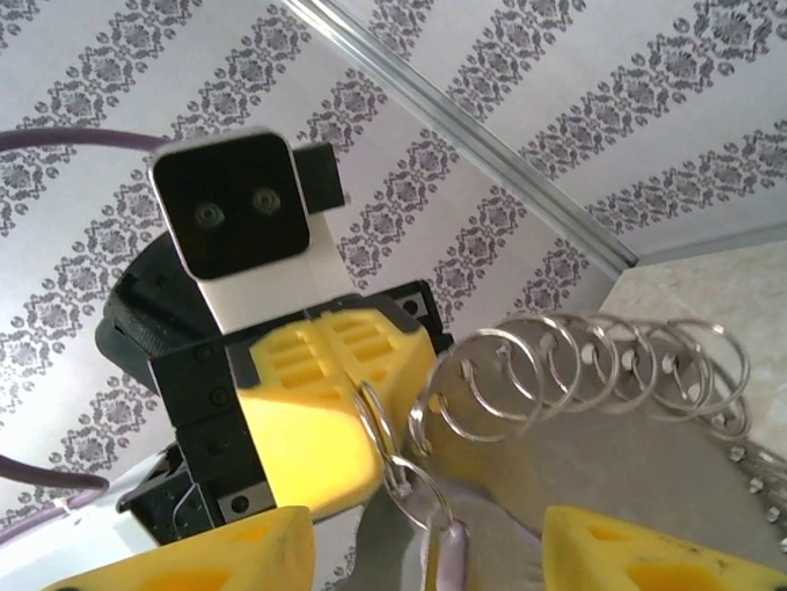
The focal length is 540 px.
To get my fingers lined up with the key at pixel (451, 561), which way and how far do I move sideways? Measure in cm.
right: 0.5 cm
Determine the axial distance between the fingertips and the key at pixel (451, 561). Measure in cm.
0.9 cm
